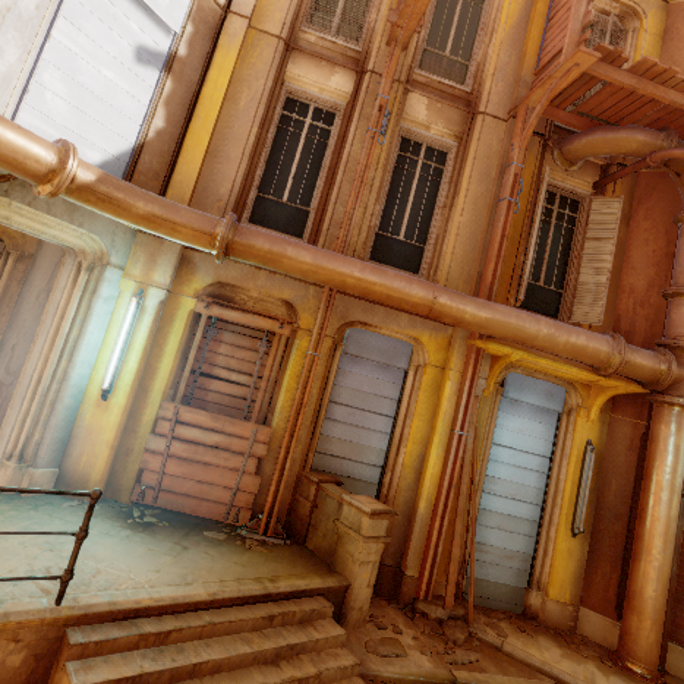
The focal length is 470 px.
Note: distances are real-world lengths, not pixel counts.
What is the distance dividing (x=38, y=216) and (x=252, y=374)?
3700 millimetres

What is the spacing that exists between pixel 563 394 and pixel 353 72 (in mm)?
6974

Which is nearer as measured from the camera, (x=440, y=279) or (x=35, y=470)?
(x=35, y=470)

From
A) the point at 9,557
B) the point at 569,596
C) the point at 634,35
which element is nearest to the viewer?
the point at 9,557

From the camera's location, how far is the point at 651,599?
24.6 feet

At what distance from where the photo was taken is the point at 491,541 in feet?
27.7

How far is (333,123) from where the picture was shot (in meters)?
8.27

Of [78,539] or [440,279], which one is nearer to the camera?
[78,539]

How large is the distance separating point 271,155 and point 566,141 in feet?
18.1

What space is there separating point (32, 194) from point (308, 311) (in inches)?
159

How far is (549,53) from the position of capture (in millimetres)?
7939

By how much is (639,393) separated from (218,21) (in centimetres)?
969

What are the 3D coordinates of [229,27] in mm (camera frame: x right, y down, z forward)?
(-1890, -5281, 7299)

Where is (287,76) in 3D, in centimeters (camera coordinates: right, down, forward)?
(-97, -474, 788)

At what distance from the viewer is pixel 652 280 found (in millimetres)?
8606

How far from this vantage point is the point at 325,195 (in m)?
7.91

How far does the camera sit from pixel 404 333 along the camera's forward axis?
795cm

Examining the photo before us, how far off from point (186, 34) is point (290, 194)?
116 inches

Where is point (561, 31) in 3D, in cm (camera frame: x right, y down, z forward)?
(385, -545, 771)

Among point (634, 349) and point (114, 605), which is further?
point (634, 349)

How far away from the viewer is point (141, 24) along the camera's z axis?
6.22 meters

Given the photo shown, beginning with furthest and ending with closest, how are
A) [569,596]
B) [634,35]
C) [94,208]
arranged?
1. [634,35]
2. [569,596]
3. [94,208]

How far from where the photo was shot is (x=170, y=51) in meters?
6.65
